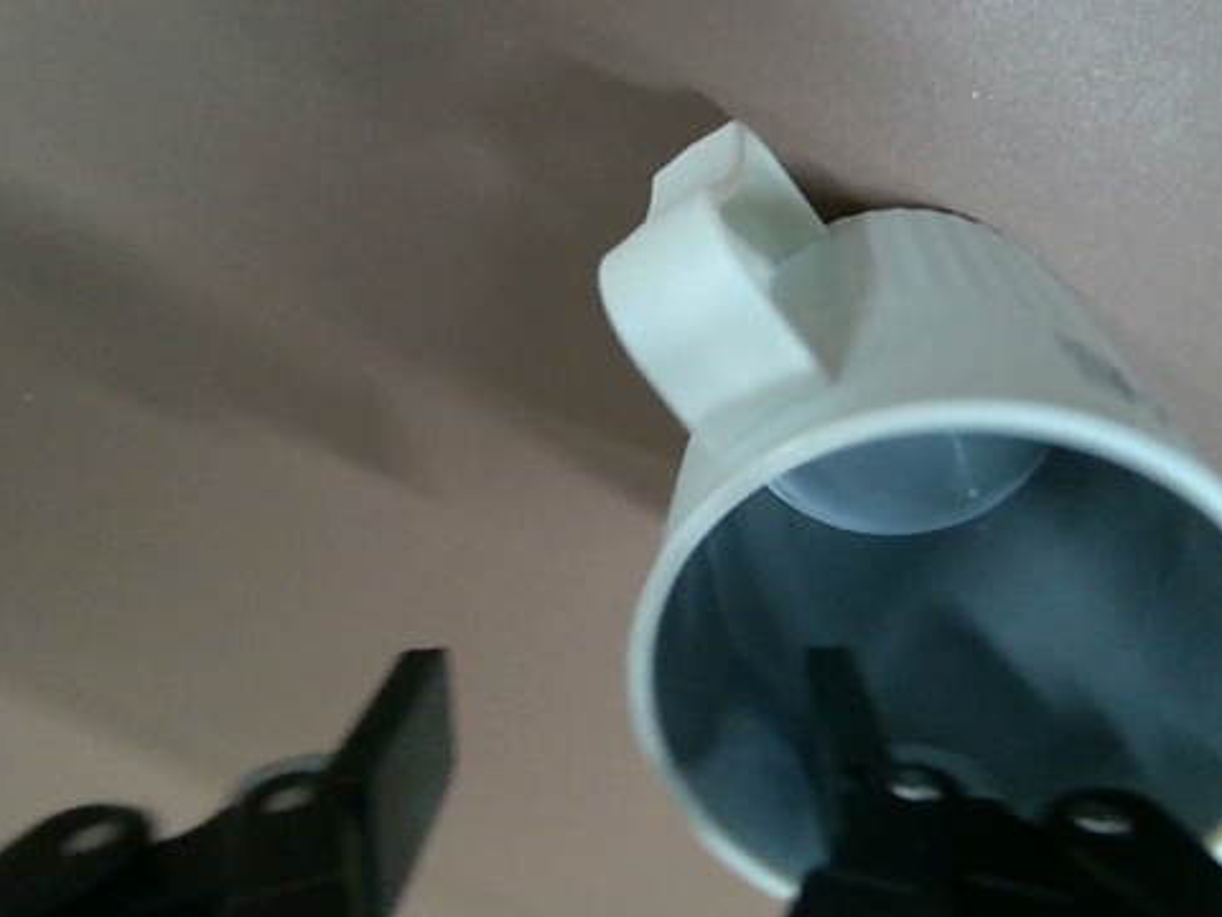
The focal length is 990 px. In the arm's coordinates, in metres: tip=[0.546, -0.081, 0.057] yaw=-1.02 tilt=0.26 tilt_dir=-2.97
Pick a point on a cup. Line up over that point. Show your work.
Cup: pixel (971, 352)
Spot straight below the gripper: (665, 514)
Error right in the picture ≈ 0.048 m
Error up in the picture ≈ 0.068 m
Picture right, in the arm's axes = (cos(yaw), sin(yaw)) = (cos(-1.02), sin(-1.02)) = (0.523, -0.852)
Picture up, in the arm's axes = (-sin(yaw), cos(yaw)) = (0.852, 0.523)
Move = error right × picture right + error up × picture up = 0.048 × (0.523, -0.852) + 0.068 × (0.852, 0.523) = (0.083, -0.005) m
New position = tip + move = (0.546, -0.081) + (0.083, -0.005) = (0.629, -0.086) m
Length of the move = √(0.083² + (-0.005)²) = 0.083 m
Already lined up (within 0.02 m)? 0.083 ≥ 0.02, so no
